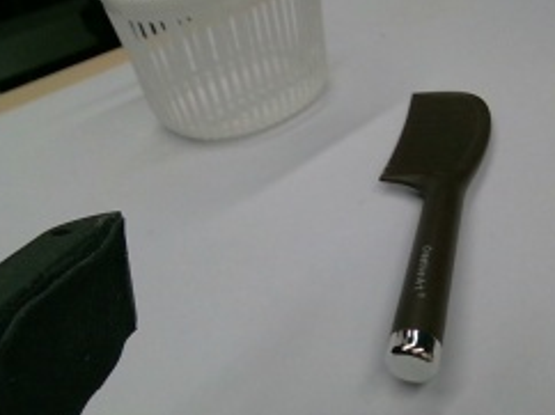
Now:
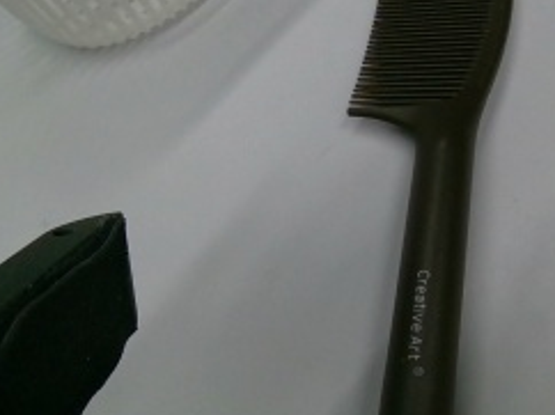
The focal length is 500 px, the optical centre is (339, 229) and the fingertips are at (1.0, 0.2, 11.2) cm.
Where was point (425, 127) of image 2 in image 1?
[430, 187]
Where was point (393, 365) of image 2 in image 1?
[404, 294]
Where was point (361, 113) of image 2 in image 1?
[387, 179]
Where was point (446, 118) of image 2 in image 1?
[444, 181]
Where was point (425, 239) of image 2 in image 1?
[429, 231]
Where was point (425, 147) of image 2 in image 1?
[429, 198]
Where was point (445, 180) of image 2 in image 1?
[443, 209]
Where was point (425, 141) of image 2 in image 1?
[429, 195]
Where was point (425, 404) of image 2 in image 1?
[426, 311]
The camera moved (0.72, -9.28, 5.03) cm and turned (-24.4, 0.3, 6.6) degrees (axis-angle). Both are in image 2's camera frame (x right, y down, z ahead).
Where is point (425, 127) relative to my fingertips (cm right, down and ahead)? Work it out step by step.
Same point in image 1: (430, 187)
Lens distortion: small
Without the rotation = (430, 187) rotated by (24.4, -0.3, -6.6) degrees = (421, -62)
Shift in y = -62 - 127 = -189 px
Pixels from centre = -62 - 229 = -291 px
Depth = (focal length · move down - pixels from centre · move ahead) / shift = (500 · (-9.28) - (-291) · 5.03) / (-189) = (-4640 - (-1463.73)) / (-189) = -3176.27 / (-189) = 16.8 cm
Right of the camera = (x - centre x) · depth / focal length = (425 - 339) · 16.8 / 500 = 2.9 cm
Down from the camera = (y - centre y) · depth / focal length = (127 - 229) · 16.8 / 500 = -3.4 cm
Offset = (right, down, depth) - fingertips = (2.9, -3.4, 16.8) - (1.0, 0.2, 11.2) = (1.9, -3.6, 5.6) cm
Between the fingers? no
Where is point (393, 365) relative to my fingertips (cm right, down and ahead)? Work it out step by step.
Same point in image 1: (404, 294)
Lens distortion: small
Without the rotation = (404, 294) rotated by (24.4, -0.3, -6.6) degrees = (398, 68)
Shift in y = 68 - 365 = -297 px
Pixels from centre = 68 - 229 = -161 px
Depth = (focal length · move down - pixels from centre · move ahead) / shift = (500 · (-9.28) - (-161) · 5.03) / (-297) = (-4640 - (-809.83)) / (-297) = -3830.17 / (-297) = 12.9 cm
Right of the camera = (x - centre x) · depth / focal length = (393 - 339) · 12.9 / 500 = 1.4 cm
Down from the camera = (y - centre y) · depth / focal length = (365 - 229) · 12.9 / 500 = 3.5 cm
Offset = (right, down, depth) - fingertips = (1.4, 3.5, 12.9) - (1.0, 0.2, 11.2) = (0.4, 3.3, 1.7) cm
Between the fingers? no
